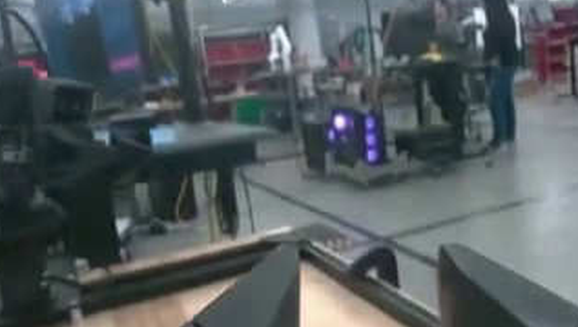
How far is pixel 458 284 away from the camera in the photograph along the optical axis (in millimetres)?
92

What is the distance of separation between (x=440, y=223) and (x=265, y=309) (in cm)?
393.7

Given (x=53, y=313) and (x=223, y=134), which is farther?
(x=223, y=134)

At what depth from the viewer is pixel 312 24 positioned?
6337mm

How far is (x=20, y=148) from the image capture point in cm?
59.6

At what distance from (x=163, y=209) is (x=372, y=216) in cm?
146.2

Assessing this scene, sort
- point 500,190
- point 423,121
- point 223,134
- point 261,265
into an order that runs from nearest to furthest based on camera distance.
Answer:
point 261,265
point 223,134
point 500,190
point 423,121

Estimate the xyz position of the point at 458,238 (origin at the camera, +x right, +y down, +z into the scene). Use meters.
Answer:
(1.031, 0.453, 3.559)

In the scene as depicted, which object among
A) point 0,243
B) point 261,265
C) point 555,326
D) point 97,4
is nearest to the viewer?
point 555,326

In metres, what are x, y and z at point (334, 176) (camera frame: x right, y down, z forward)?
(0.431, 0.119, 5.532)

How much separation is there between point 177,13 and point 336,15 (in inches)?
191.68

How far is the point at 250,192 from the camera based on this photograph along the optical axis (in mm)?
5340

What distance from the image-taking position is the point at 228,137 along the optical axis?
124.1 centimetres

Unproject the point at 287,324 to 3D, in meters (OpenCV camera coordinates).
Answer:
(0.000, 0.023, 0.085)

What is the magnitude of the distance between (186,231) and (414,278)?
4.897 ft

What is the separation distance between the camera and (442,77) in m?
5.288

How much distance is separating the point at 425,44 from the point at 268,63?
5.662 ft

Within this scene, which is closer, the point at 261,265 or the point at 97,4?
the point at 261,265

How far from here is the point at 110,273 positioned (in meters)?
0.860

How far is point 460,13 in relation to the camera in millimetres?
5381

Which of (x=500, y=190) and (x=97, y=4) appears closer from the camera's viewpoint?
(x=97, y=4)

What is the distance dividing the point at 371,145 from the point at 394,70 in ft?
2.907

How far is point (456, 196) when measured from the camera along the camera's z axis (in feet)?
14.602
